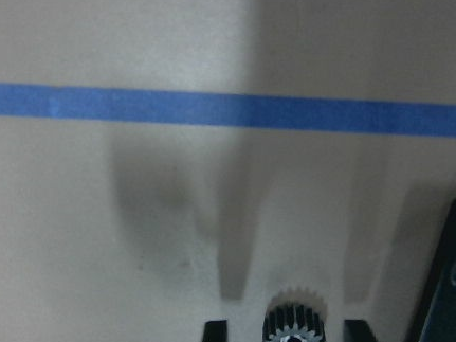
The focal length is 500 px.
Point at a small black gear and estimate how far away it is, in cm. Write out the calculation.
Location: (294, 341)
Endpoints: (262, 341), (324, 333)
Size in the image = sqrt((324 - 262)^2 + (341 - 333)^2) = 63 px
Real size: about 2.2 cm
Depth = focal length * real size / size in the image = 500 * 2.2 / 63 = 17.5 cm
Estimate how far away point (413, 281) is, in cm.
17.4
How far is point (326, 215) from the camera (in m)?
0.164
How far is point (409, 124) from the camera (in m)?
0.151
